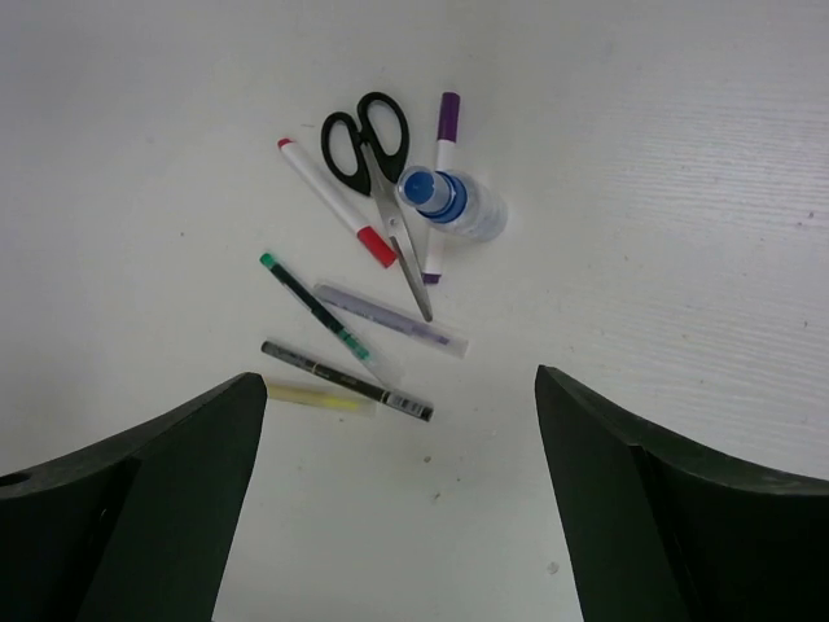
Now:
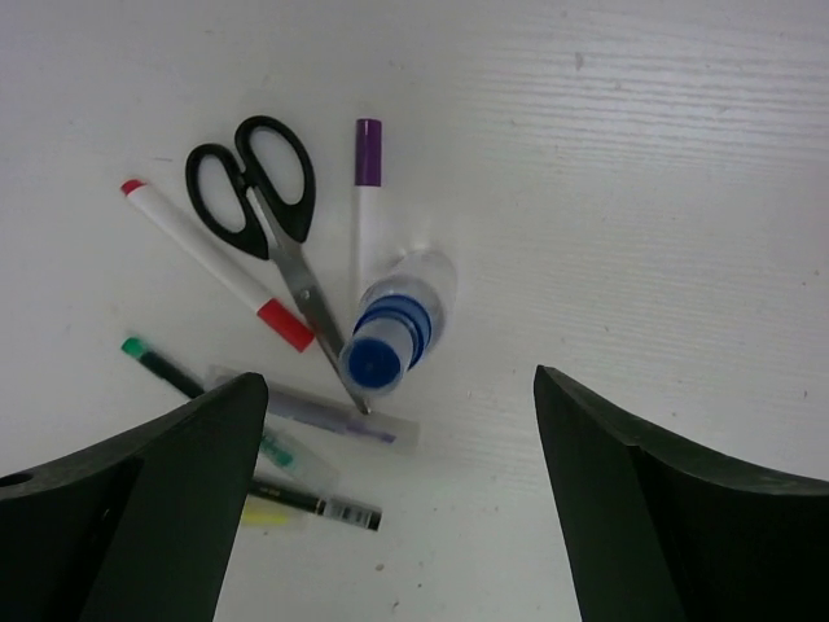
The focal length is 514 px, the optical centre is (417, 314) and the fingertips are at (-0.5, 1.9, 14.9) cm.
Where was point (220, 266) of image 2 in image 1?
[336, 200]
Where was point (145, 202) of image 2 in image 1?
[291, 153]
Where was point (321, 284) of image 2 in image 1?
[405, 216]
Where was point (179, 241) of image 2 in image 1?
[311, 180]
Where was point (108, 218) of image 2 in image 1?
[264, 167]
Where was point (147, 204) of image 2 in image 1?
[292, 153]
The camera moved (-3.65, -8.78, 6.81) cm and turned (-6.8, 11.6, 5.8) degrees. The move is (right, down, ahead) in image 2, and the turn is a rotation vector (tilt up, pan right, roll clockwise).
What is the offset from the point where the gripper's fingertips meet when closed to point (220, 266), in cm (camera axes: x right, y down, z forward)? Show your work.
In image 1: (336, 200)
Lens distortion: small
With the camera's turn undone = (336, 200) rotated by (6.8, -11.6, -5.8) degrees = (204, 140)
Disparity in y = 140 - 266 = -126 px
Pixels from centre = 140 - 314 = -174 px
Depth = (focal length * move down - pixels from centre * move ahead) / disparity = (514 * (-8.78) - (-174) * 6.81) / (-126) = (-4512.92 - (-1184.94)) / (-126) = -3327.98 / (-126) = 26.4 cm
Right of the camera = (x - centre x) * depth / focal length = (220 - 417) * 26.4 / 514 = -10.1 cm
Down from the camera = (y - centre y) * depth / focal length = (266 - 314) * 26.4 / 514 = -2.5 cm
Offset = (right, down, depth) - fingertips = (-10.1, -2.5, 26.4) - (-0.5, 1.9, 14.9) = (-9.6, -4.4, 11.5) cm
Between the fingers? no
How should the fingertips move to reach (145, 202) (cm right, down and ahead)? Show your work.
In image 1: (291, 153)
Lens distortion: small
With the camera's turn undone = (291, 153) rotated by (6.8, -11.6, -5.8) degrees = (142, 88)
Disparity in y = 88 - 202 = -114 px
Pixels from centre = 88 - 314 = -226 px
Depth = (focal length * move down - pixels from centre * move ahead) / disparity = (514 * (-8.78) - (-226) * 6.81) / (-114) = (-4512.92 - (-1539.06)) / (-114) = -2973.86 / (-114) = 26.1 cm
Right of the camera = (x - centre x) * depth / focal length = (145 - 417) * 26.1 / 514 = -13.8 cm
Down from the camera = (y - centre y) * depth / focal length = (202 - 314) * 26.1 / 514 = -5.7 cm
Offset = (right, down, depth) - fingertips = (-13.8, -5.7, 26.1) - (-0.5, 1.9, 14.9) = (-13.3, -7.6, 11.2) cm
Between the fingers? no
